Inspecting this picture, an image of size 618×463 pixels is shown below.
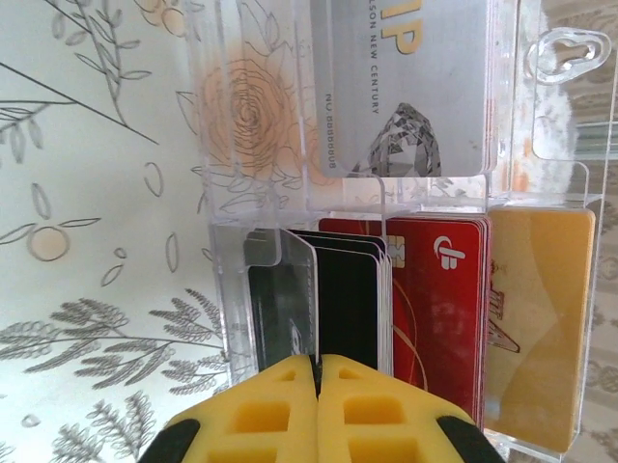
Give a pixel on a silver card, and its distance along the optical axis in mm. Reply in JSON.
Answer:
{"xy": [406, 87], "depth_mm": 112}

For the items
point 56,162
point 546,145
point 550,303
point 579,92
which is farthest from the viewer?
point 579,92

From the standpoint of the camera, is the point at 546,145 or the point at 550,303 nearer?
the point at 550,303

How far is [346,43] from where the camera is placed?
0.119m

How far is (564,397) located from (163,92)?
0.164m

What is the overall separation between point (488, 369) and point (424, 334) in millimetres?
33

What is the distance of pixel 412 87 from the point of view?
0.111 meters

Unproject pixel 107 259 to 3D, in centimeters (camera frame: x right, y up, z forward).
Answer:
(-6.1, -0.9, 11.1)

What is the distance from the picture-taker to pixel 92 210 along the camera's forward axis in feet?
0.351

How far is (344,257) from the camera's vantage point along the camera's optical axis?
0.116 metres

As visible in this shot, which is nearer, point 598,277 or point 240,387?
point 240,387

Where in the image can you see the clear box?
(541, 319)

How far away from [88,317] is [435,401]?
0.097m

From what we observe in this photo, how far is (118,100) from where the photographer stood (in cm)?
10.8

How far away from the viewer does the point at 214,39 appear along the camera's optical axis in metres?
0.127

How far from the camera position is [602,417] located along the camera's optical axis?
45.2 centimetres

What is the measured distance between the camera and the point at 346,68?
0.396 ft

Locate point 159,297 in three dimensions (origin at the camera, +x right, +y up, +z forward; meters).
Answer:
(-0.050, -0.022, 0.124)

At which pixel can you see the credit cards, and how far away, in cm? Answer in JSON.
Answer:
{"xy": [435, 309], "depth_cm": 12.1}

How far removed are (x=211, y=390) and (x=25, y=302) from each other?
7.1cm
